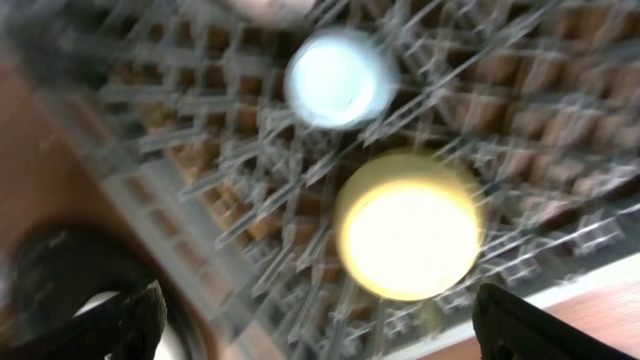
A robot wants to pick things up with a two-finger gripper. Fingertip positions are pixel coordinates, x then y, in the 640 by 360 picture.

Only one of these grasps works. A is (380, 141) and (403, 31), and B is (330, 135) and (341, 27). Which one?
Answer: B

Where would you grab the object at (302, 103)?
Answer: [[334, 139], [357, 24]]

